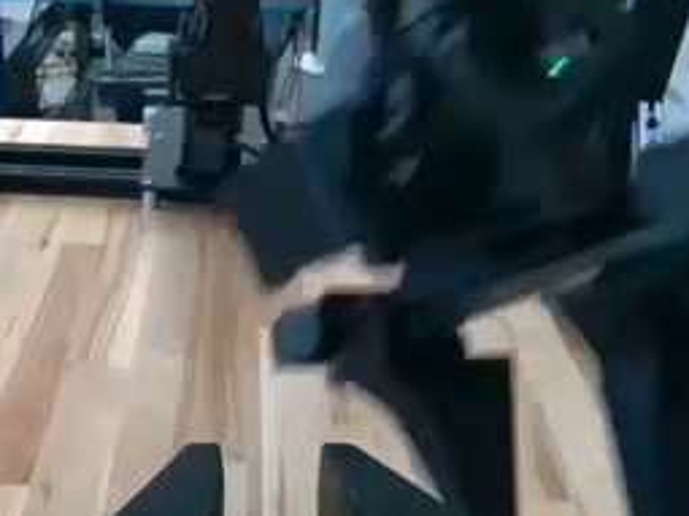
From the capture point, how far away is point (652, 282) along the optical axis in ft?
0.67

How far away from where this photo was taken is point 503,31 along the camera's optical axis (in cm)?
24.1

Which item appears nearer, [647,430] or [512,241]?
[647,430]

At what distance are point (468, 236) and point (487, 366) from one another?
0.215ft

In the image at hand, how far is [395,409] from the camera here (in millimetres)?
267

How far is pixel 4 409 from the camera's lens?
20.57 inches

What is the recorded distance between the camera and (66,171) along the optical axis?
0.81 meters

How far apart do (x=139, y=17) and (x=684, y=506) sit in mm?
1848

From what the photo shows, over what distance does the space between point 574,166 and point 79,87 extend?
2.64 m

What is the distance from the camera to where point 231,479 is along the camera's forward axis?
494 mm

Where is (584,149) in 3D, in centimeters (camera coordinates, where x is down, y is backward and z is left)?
(-2.6, -23.3, -5.8)

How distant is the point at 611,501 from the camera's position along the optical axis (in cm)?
52.2

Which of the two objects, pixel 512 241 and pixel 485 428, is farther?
pixel 485 428

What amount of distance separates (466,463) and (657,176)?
0.11 meters

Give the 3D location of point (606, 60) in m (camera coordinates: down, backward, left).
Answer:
(-0.051, -0.247, -0.066)

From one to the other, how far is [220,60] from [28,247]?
22.2cm

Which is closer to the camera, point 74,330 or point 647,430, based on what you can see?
point 647,430

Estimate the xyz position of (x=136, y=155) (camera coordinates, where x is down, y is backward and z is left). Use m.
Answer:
(-0.101, -0.857, 0.206)

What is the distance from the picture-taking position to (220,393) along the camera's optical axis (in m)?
0.56

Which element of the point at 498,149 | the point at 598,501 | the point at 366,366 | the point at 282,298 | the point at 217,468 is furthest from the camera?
the point at 282,298

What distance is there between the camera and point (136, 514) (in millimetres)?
79

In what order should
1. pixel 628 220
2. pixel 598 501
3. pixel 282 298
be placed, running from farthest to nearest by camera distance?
1. pixel 282 298
2. pixel 598 501
3. pixel 628 220

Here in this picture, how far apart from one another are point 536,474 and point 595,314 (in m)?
0.35
